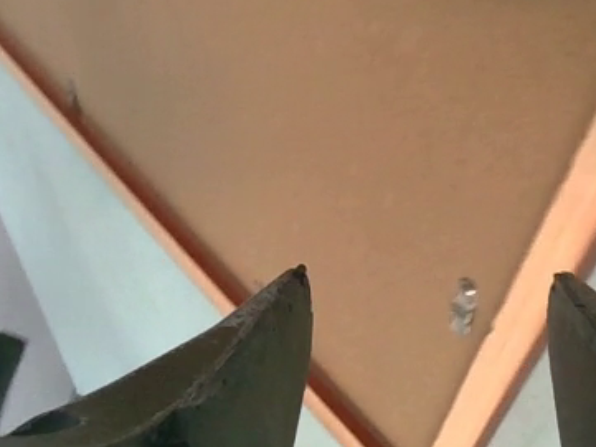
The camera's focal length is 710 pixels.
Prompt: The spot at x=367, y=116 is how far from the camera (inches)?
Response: The depth is 9.6 in.

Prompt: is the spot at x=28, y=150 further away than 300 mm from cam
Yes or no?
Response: yes

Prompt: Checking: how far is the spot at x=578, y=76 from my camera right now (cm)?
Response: Its depth is about 16.8 cm.

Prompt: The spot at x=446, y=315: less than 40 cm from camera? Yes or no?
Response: yes

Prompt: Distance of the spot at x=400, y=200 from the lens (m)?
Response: 0.246 m from the camera.

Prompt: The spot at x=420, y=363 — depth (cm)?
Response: Close to 27.1 cm.

